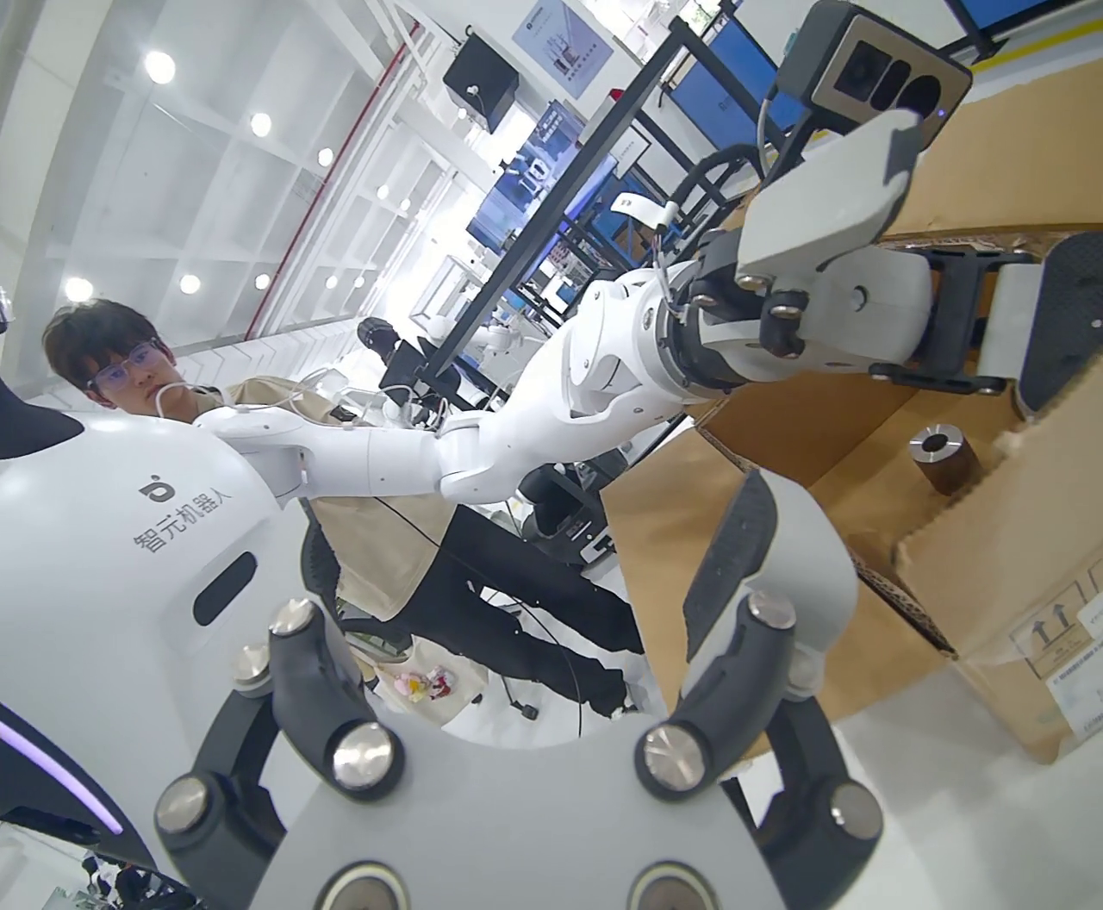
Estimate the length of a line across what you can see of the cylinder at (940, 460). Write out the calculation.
True span ≈ 3.6 cm
Opposite edges: (923, 472), (967, 443)
Span in pixels = √((967 − 923)² + (472 − 443)²) = 53 px
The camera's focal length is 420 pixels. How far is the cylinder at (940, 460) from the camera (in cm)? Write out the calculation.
Distance = focal length × true span / span in pixels = 420 × 3.6 / 53 = 28.5 cm
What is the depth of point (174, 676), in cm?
24.2
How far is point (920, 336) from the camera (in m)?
0.141
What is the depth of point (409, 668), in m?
1.327
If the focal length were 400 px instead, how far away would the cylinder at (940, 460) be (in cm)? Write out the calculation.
Distance = focal length × true span / span in pixels = 400 × 3.6 / 53 = 27.2 cm
